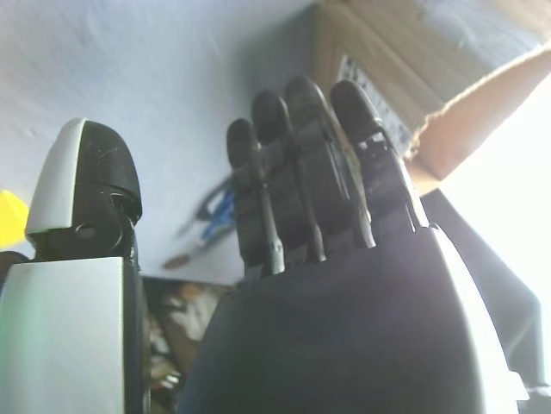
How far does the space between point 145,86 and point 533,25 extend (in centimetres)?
28.7

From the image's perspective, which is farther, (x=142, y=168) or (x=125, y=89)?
(x=142, y=168)

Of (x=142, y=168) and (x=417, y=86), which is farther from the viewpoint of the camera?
(x=142, y=168)

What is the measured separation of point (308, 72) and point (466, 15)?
13.6 centimetres

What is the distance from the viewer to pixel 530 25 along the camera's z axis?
0.664ft

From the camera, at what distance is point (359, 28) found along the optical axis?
21.2cm

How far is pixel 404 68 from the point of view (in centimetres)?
20.3

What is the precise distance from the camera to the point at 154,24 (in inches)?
6.73

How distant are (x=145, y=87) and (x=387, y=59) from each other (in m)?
0.18

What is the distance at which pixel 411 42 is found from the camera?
0.20 meters

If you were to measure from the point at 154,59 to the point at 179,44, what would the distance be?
19mm

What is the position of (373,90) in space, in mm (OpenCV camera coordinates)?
(61, -101, 221)

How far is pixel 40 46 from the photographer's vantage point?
0.15m

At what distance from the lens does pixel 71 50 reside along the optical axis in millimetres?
158

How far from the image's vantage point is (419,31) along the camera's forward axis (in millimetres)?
205

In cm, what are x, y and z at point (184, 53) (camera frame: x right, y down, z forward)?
(-7.6, -11.6, 19.6)

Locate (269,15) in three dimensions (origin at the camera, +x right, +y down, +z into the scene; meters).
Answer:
(-0.019, -0.151, 0.209)

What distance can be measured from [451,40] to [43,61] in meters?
0.26

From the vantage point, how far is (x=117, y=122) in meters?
0.21

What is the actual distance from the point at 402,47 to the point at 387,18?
0.094ft
